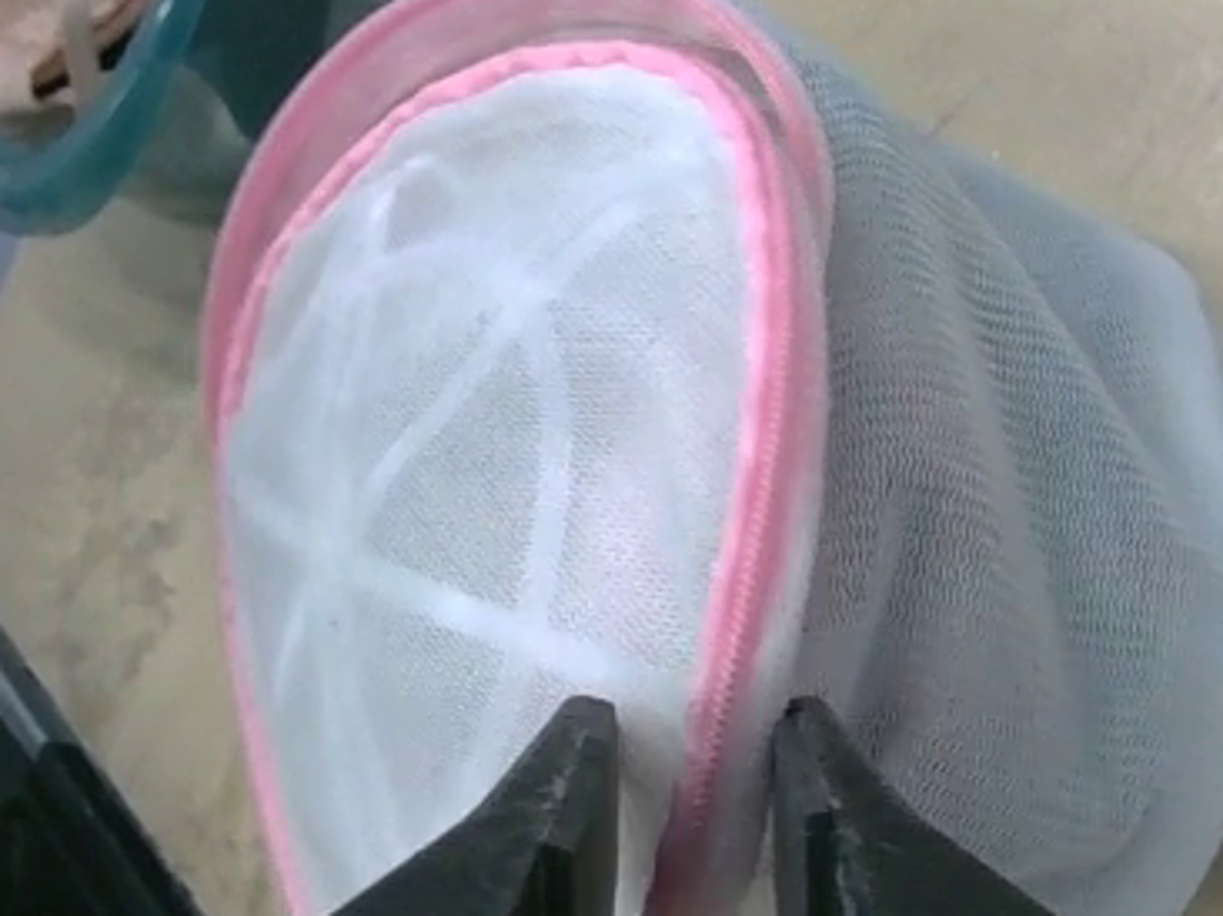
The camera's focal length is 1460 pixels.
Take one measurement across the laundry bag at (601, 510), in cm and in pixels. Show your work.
Actual span ≈ 18.0 cm
Endpoints: (211, 281), (1204, 866)
Span in the image = √((1204 - 211)² + (866 - 281)²) = 1153 px
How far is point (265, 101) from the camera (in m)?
0.45
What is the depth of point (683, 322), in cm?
15.9
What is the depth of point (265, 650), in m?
0.20
